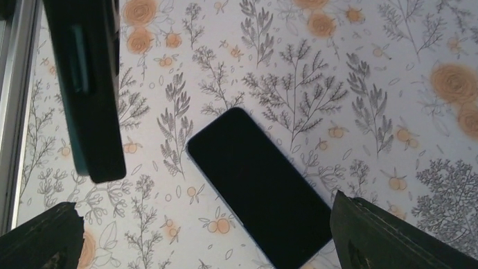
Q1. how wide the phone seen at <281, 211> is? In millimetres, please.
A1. About 70 mm

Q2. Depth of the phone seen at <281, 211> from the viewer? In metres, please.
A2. About 0.264 m

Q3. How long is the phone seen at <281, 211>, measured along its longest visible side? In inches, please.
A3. About 5.7 in

